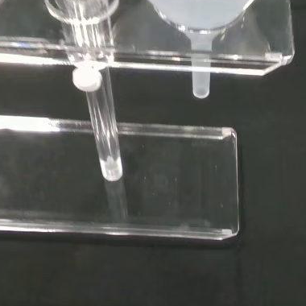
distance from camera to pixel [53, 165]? 15.5 inches.
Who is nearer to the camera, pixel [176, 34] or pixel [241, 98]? Pixel [176, 34].
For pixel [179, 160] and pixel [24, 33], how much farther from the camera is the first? 6.9 inches.
